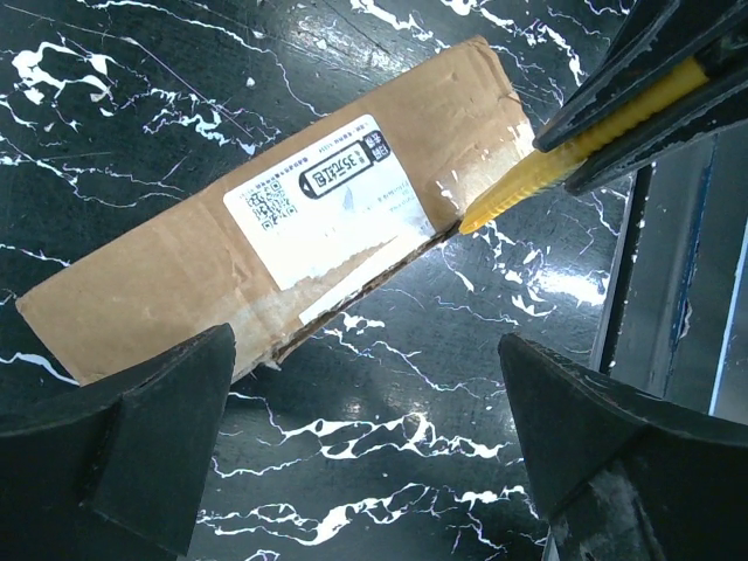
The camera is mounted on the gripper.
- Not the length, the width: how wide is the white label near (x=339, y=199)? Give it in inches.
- 1.9 in
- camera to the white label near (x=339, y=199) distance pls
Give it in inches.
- 7.8 in
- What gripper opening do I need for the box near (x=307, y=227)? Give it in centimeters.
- 7.3 cm
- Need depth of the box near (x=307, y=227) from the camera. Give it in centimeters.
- 19.4 cm
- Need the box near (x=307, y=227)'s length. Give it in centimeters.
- 23.0 cm
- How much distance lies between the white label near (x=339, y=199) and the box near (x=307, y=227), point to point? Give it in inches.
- 0.7 in
